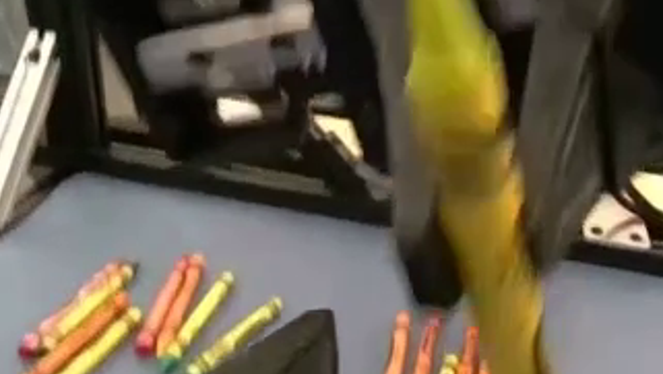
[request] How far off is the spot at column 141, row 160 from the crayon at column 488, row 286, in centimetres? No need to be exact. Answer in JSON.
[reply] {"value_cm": 50}
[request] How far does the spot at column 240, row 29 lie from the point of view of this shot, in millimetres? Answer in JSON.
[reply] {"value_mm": 153}
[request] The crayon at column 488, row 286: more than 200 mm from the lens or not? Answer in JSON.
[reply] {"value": false}
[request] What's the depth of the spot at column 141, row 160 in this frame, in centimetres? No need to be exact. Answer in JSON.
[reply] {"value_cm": 55}
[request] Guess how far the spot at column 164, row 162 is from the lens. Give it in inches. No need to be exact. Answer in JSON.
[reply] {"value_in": 22}
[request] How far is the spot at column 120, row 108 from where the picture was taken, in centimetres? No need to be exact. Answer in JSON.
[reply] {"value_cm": 58}
